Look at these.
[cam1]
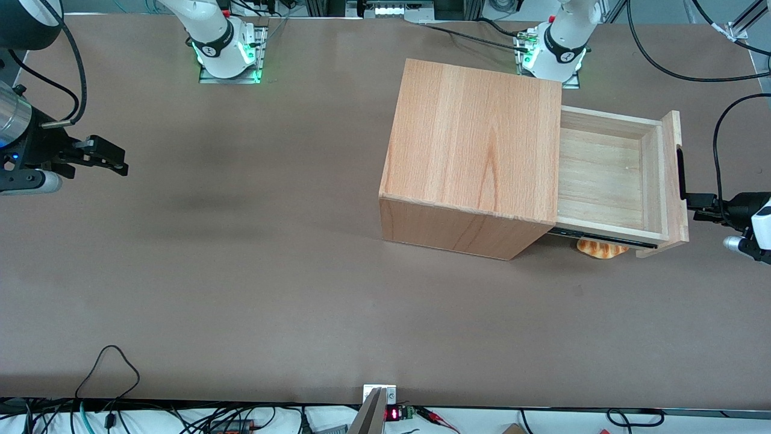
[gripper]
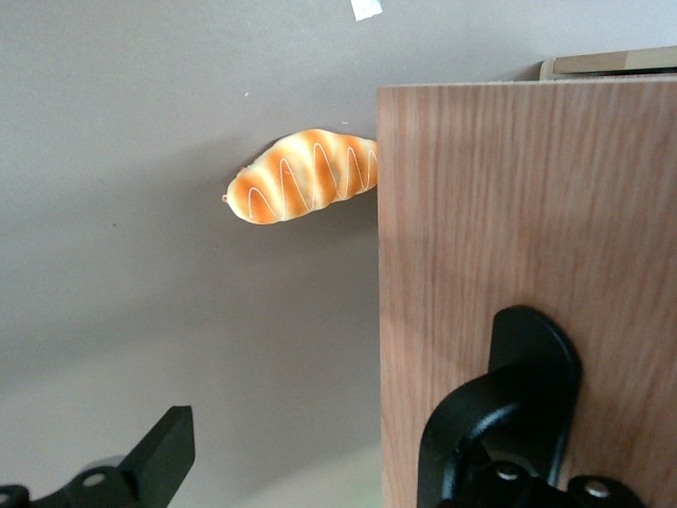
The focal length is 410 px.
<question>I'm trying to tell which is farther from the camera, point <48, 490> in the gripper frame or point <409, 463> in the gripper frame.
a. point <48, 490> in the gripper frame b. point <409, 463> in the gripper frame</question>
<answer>a. point <48, 490> in the gripper frame</answer>
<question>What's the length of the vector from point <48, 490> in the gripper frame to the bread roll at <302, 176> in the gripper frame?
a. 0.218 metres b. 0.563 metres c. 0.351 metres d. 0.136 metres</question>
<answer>c. 0.351 metres</answer>
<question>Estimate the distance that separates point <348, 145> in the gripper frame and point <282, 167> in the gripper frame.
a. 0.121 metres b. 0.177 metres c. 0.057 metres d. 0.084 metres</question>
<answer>c. 0.057 metres</answer>
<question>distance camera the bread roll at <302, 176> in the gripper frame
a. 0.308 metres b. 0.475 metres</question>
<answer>a. 0.308 metres</answer>
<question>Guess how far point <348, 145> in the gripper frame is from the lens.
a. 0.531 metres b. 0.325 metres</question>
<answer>b. 0.325 metres</answer>
